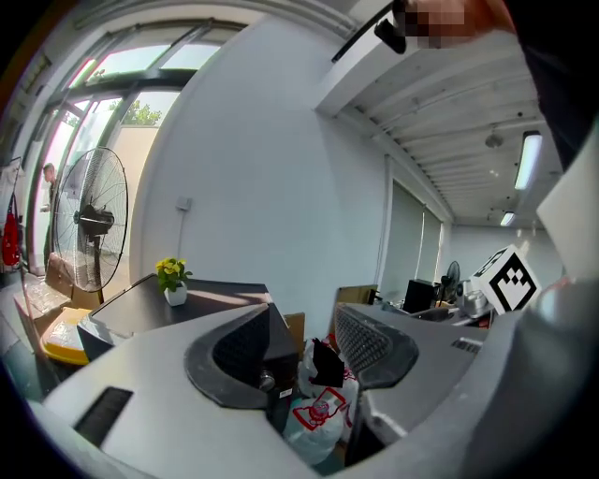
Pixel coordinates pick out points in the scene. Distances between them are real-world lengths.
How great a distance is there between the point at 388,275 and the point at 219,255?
2.235 meters

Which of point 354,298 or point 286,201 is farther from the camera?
point 354,298

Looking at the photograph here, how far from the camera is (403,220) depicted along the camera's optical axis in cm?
208.2

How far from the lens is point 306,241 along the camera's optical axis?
1137mm

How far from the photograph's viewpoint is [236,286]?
0.630 m

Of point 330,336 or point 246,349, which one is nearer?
point 246,349

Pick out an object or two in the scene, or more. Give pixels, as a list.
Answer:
- dial [269, 380]

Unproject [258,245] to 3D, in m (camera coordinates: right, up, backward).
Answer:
(-0.309, -0.053, -0.977)

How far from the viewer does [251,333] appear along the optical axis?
75 millimetres

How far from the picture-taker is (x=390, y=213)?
1614 millimetres

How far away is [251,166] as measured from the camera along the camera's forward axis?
36.11 inches

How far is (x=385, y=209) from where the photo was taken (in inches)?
62.50

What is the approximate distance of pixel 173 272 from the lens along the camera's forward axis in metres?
0.335

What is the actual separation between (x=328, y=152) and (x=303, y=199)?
54.9cm

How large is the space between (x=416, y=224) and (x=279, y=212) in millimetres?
2744

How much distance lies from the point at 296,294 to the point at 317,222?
62.9 centimetres

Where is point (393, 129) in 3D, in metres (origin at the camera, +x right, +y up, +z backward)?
(1.155, 1.380, -1.336)

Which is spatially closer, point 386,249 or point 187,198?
point 187,198
